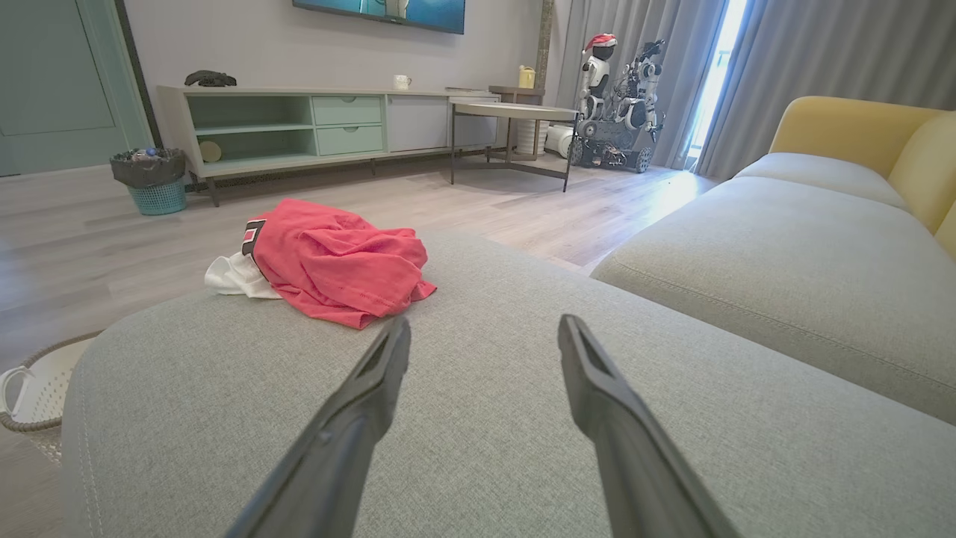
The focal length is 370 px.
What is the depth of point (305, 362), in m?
0.29
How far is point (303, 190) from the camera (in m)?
2.00
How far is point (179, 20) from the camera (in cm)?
160.4
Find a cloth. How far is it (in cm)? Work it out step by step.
Location: (340, 266)
Endpoints: (243, 242), (434, 290)
Apparent span = √((434 - 243)² + (290 - 242)²) = 197 px
True span ≈ 19.7 cm
Depth = focal length × true span / apparent span = 370 × 19.7 / 197 = 37.0 cm
